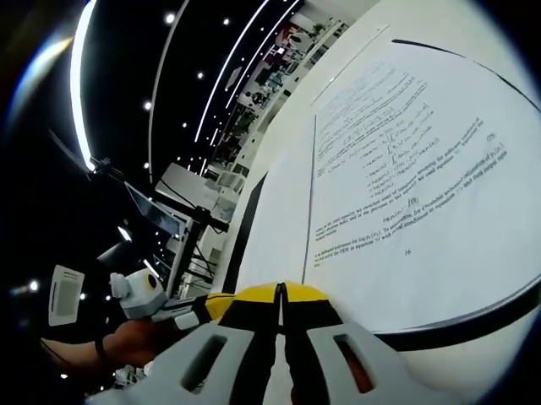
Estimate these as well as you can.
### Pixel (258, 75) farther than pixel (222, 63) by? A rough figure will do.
813 mm.

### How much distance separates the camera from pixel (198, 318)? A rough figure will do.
186 mm.

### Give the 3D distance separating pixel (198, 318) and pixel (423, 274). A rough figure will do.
245 mm.

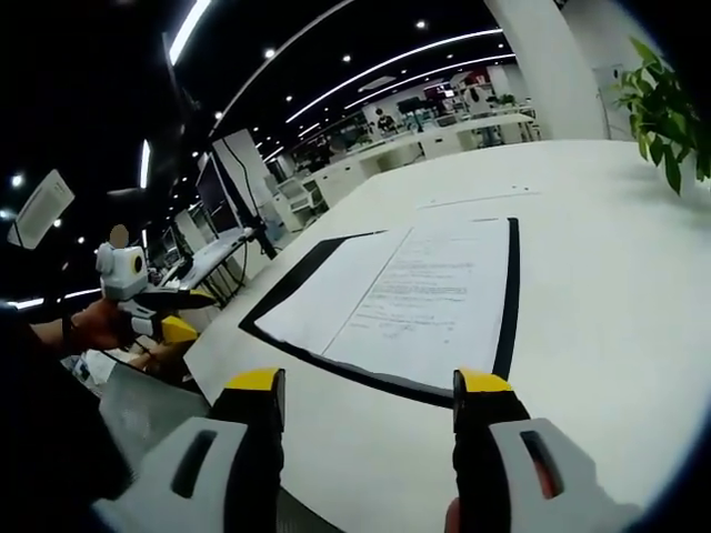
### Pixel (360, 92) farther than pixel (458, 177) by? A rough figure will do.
3963 mm.

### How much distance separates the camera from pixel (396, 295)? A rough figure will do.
300 mm.

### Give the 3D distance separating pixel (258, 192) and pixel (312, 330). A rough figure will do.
4436 mm.

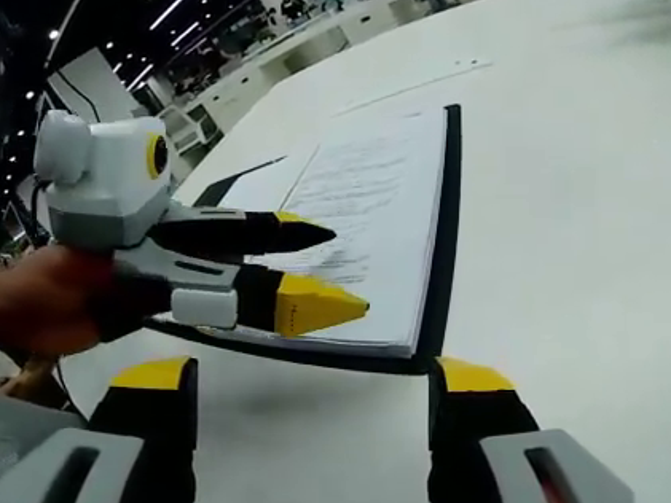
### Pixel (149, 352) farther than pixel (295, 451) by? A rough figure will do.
147 mm.

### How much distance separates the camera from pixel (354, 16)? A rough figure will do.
1939 mm.

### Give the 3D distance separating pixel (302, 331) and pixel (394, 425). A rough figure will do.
74 mm.

